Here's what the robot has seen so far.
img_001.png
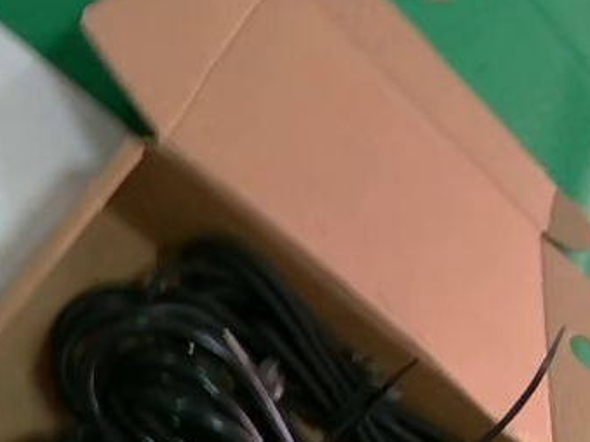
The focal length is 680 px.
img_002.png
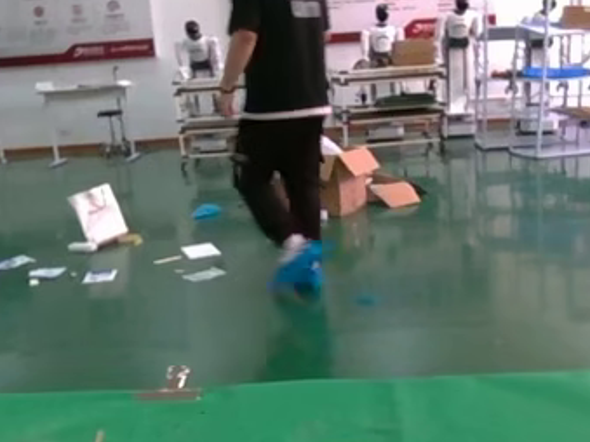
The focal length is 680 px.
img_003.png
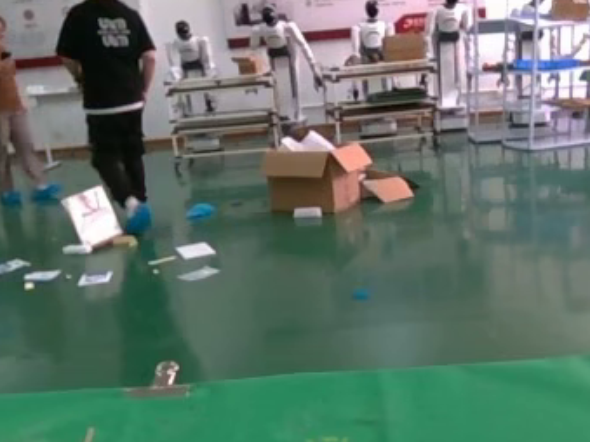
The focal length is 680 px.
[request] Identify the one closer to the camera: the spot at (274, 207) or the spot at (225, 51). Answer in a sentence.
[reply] The spot at (274, 207) is closest.
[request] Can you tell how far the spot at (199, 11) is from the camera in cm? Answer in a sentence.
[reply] It's roughly 716.4 centimetres from the lens.
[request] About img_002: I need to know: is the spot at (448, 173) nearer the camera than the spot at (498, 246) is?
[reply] nope
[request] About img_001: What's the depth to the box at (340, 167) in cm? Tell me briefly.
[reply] About 31.3 centimetres from the camera.
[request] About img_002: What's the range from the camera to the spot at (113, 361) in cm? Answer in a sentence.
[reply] I'd estimate 272.8 centimetres.
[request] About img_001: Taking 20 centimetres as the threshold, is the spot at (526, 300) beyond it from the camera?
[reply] yep
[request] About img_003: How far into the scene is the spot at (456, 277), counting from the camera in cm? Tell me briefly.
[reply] Roughly 334.7 centimetres from the viewpoint.
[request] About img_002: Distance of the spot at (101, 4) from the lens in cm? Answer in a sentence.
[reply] It's roughly 703.7 centimetres from the lens.
